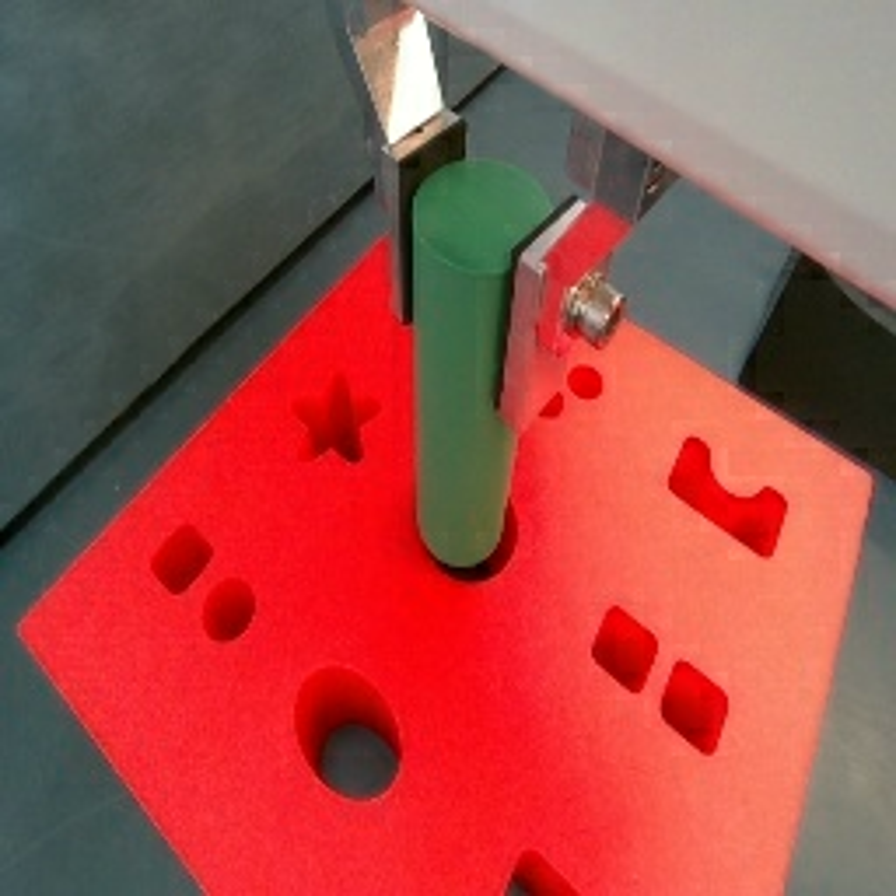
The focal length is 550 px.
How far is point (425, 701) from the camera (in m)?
0.175
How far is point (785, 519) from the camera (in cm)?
20.7
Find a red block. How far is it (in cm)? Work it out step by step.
Pixel: (631, 701)
Edges: (109, 526), (826, 689)
Span in pixels = sqrt((826 - 109)**2 + (689 - 526)**2) = 735 px
True span ~ 25.2 cm
Depth = focal length * true span / span in pixels = 550 * 25.2 / 735 = 18.9 cm
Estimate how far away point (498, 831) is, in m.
0.159
